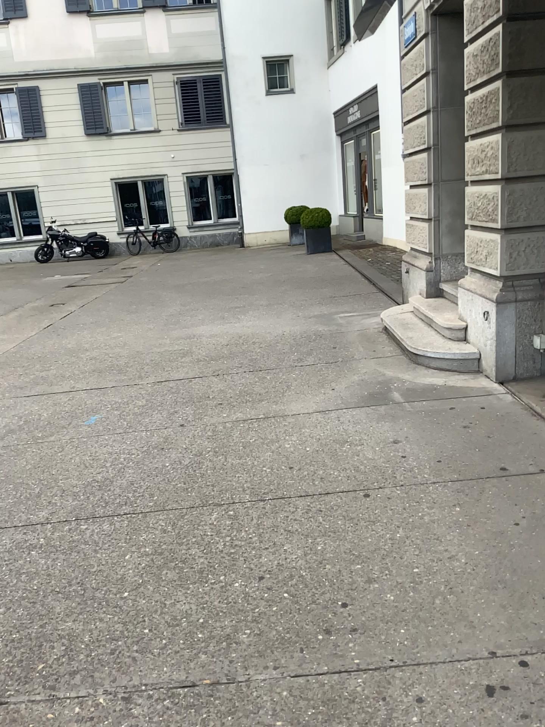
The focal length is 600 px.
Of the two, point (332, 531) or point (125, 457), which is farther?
point (125, 457)

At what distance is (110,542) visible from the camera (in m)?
2.73

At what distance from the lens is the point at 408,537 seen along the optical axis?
2527 mm

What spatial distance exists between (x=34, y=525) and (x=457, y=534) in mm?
1987

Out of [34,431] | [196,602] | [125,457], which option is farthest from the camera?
[34,431]

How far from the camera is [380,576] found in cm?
229

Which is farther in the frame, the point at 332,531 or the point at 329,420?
the point at 329,420

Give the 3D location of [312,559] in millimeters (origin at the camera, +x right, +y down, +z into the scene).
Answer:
(167, 829, 2451)

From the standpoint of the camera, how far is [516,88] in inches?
150

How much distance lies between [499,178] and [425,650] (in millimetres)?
3069

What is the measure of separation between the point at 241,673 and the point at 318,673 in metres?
0.24

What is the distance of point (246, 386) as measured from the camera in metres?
4.73

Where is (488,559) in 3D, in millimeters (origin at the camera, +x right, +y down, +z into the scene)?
(833, 782, 2314)

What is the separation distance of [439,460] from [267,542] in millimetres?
1117

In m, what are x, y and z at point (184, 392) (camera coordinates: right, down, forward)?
(-0.69, 0.29, 4.77)

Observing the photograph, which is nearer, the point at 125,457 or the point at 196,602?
the point at 196,602

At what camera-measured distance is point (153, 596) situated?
232cm

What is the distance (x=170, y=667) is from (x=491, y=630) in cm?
105

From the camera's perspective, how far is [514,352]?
4234 mm

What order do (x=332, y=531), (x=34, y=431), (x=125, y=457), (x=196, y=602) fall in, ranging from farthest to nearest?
1. (x=34, y=431)
2. (x=125, y=457)
3. (x=332, y=531)
4. (x=196, y=602)

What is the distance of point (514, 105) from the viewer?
383 centimetres

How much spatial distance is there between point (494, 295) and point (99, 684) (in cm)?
335

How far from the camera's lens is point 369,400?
417cm
